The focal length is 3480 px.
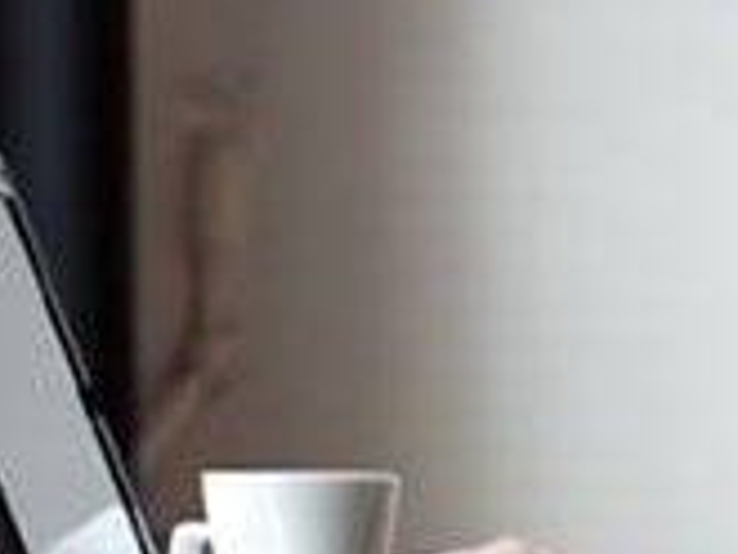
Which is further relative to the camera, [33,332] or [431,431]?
[431,431]

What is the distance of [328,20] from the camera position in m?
3.69

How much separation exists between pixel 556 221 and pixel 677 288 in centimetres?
14

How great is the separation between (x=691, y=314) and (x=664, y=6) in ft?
1.06

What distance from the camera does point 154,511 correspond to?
11.9ft

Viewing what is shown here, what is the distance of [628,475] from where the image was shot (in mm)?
3588

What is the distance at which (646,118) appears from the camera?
3616mm

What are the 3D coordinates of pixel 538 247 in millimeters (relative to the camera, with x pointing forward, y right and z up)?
(3631, 177, 31)

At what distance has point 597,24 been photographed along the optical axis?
3.63 metres

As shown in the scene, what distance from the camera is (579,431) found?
11.8ft

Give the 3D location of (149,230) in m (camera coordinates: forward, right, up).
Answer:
(3.70, -0.23, 0.05)

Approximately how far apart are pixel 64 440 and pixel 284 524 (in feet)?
0.39

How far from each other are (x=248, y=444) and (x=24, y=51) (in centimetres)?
50

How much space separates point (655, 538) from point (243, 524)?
6.39 feet

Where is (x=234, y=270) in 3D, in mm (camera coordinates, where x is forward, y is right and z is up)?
(3696, -140, 7)

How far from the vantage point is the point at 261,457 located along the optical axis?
370 cm

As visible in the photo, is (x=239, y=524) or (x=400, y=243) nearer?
(x=239, y=524)

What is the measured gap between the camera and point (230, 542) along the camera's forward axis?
1.68 metres

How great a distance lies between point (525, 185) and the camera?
11.9 ft

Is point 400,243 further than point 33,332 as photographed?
Yes

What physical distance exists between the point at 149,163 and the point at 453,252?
0.33 metres
